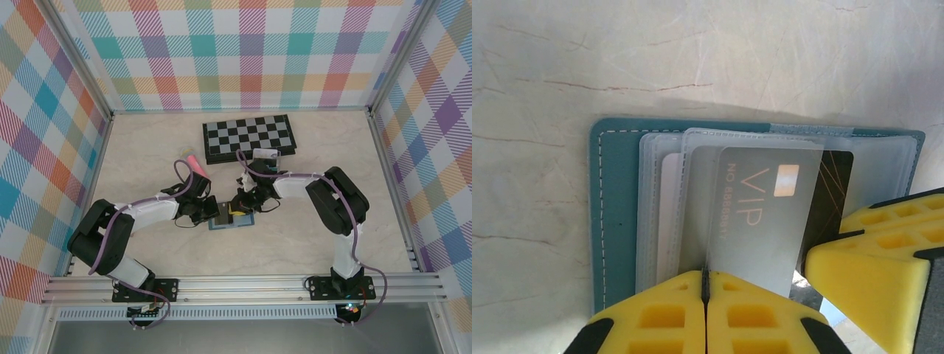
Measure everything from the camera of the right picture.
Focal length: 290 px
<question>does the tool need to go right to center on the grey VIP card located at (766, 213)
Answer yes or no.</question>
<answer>yes</answer>
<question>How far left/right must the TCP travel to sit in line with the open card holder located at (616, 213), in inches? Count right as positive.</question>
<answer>-1.0</answer>
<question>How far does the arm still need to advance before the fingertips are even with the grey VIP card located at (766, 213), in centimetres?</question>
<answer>1.2</answer>
